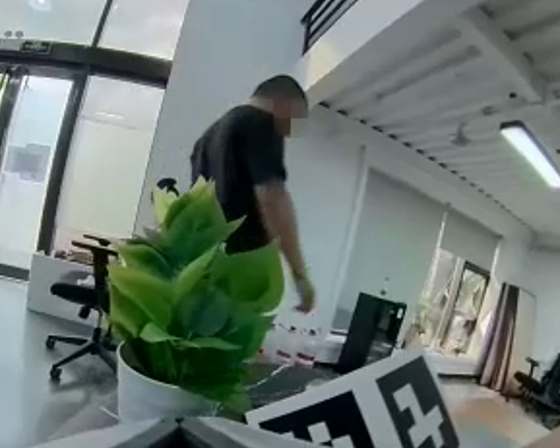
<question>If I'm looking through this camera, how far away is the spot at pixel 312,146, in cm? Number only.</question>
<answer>338.5</answer>
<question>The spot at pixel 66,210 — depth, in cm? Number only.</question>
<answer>255.9</answer>
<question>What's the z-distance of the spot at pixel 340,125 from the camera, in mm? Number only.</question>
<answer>3547</answer>
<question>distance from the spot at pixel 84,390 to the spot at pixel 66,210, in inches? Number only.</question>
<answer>85.7</answer>
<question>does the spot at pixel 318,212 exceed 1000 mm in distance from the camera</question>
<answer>yes</answer>
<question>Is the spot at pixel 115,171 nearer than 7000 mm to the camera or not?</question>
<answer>yes</answer>
